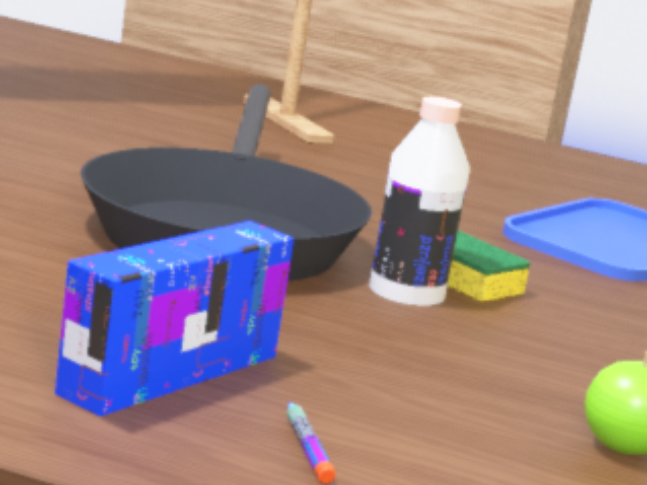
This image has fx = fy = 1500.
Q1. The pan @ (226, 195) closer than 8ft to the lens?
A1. yes

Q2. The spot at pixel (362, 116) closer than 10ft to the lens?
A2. yes

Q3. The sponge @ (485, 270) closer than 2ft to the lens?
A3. no

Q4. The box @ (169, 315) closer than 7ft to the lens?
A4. yes

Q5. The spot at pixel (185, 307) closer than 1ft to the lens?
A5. no

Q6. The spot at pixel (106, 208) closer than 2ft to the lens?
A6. no

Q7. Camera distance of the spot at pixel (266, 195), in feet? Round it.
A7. 4

